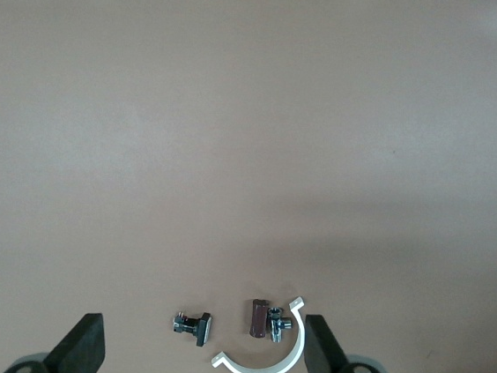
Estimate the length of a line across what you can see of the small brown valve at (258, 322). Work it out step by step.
Real size ≈ 6.6 cm
Edges: (257, 338), (261, 300)
Size in the image = sqrt((261 - 257)^2 + (338 - 300)^2) = 38 px
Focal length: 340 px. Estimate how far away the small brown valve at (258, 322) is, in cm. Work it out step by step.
Depth = focal length * real size / size in the image = 340 * 6.6 / 38 = 59.1 cm
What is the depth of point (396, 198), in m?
0.602
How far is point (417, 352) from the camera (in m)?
0.632
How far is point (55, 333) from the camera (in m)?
0.623
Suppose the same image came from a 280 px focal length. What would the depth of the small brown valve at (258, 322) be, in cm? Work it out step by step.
Depth = focal length * real size / size in the image = 280 * 6.6 / 38 = 48.6 cm
